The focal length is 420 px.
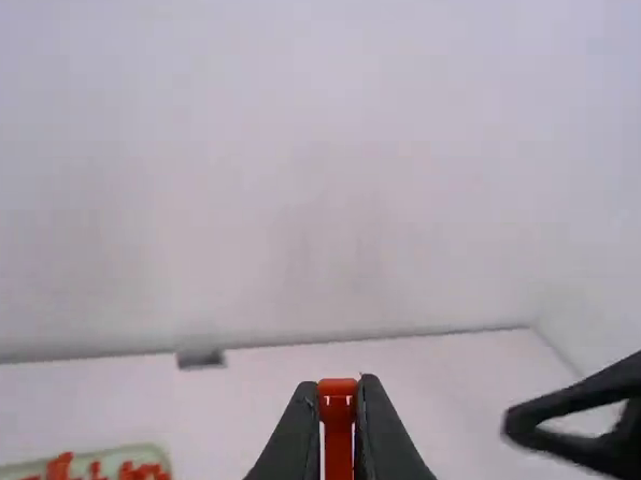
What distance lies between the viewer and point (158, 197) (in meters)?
0.45

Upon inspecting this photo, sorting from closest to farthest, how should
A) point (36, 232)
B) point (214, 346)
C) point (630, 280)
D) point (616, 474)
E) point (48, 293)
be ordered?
1. point (616, 474)
2. point (36, 232)
3. point (48, 293)
4. point (214, 346)
5. point (630, 280)

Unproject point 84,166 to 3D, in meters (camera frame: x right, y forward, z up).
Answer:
(-0.223, 0.404, 0.069)

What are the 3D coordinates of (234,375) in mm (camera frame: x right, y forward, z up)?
(-116, 571, -184)

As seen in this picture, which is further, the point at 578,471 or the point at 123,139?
the point at 578,471

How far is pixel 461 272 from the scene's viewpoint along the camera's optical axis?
2.515 ft

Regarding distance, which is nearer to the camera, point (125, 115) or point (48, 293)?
point (125, 115)

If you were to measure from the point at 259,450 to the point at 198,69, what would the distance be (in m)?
0.42

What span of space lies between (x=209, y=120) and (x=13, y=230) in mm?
215

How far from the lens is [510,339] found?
93.3cm

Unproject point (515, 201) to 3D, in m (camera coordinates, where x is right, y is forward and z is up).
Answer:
(0.336, 0.709, 0.067)

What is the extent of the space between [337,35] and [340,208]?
213mm

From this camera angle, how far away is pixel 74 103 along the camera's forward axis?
1.222ft

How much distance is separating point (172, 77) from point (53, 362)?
0.35m

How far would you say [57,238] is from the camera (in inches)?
17.07

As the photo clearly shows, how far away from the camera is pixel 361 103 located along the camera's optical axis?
48.4 centimetres

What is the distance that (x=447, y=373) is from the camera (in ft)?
2.45

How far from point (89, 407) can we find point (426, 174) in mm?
504

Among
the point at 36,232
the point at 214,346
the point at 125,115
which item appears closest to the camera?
the point at 125,115

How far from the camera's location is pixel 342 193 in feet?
1.80

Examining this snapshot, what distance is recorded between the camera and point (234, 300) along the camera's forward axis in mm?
580

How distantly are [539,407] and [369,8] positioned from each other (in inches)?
15.63

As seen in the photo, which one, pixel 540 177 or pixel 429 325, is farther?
pixel 429 325
